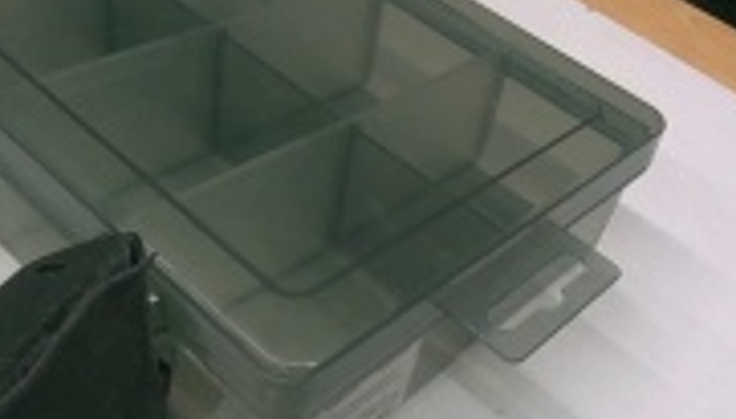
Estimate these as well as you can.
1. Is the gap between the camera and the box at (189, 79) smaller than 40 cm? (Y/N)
Y
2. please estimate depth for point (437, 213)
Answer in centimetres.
around 18.1 cm
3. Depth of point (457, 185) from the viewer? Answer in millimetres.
around 195 mm
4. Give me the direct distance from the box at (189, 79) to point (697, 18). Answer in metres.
around 0.295 m
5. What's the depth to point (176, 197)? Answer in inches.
around 6.8 in
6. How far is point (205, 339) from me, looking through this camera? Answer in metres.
around 0.154 m
